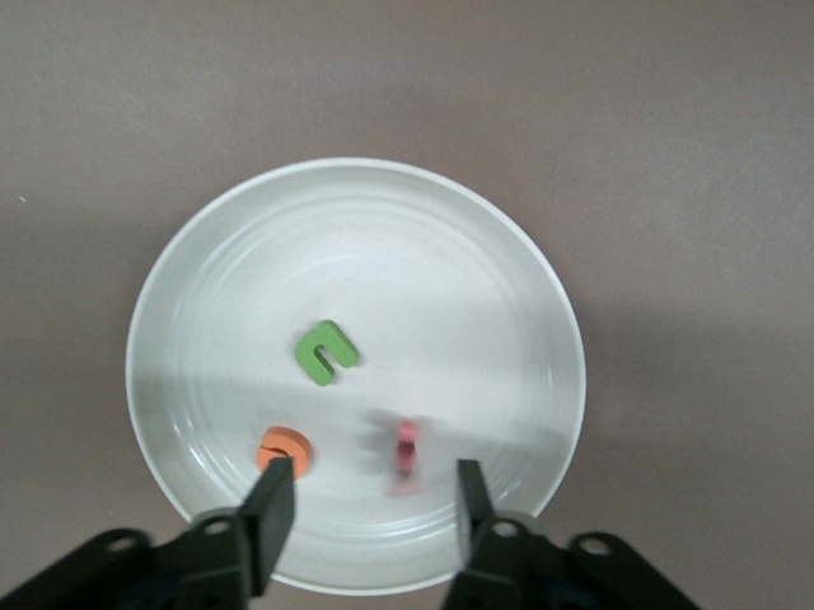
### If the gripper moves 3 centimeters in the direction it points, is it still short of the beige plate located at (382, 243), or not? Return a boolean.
true

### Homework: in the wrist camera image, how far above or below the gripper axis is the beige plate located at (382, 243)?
up: 8.1 centimeters

